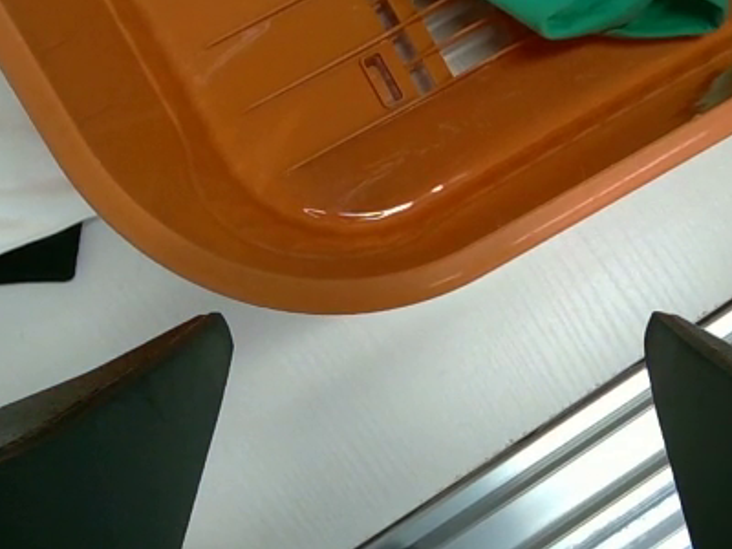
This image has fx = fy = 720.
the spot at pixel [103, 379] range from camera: 0.111 m
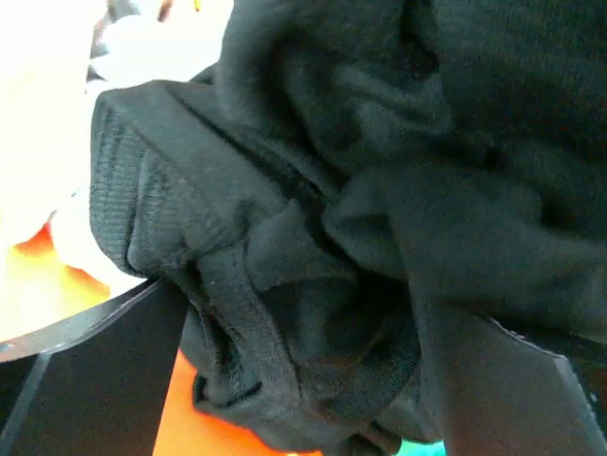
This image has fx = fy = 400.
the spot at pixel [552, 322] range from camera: 0.088 m
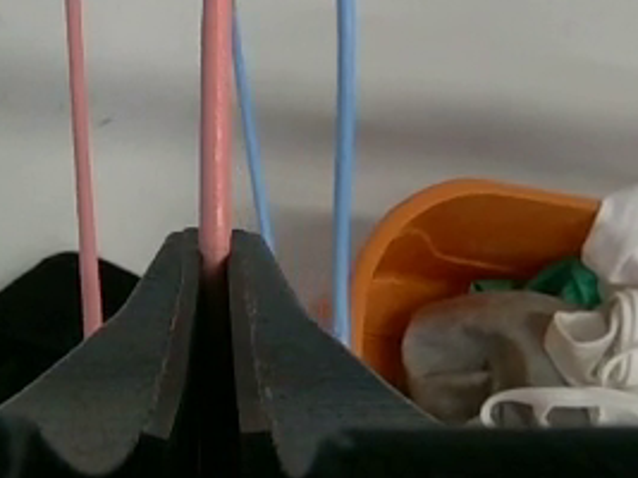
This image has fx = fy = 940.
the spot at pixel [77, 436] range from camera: 0.073 m
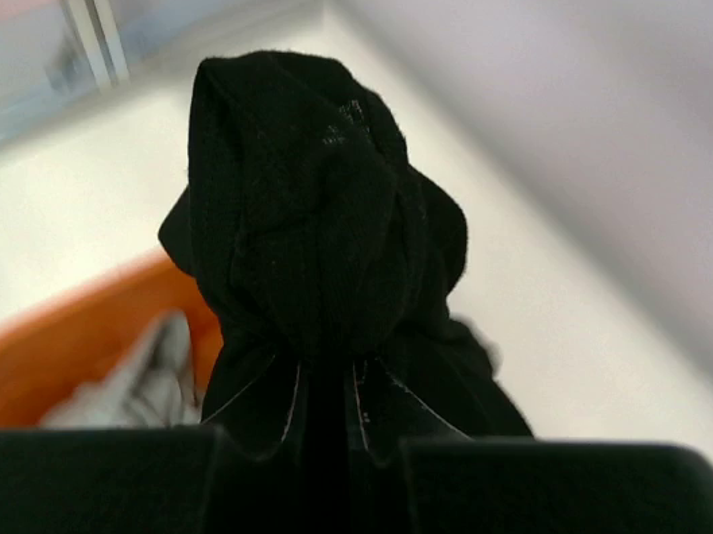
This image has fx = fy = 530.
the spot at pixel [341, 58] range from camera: 0.750 m
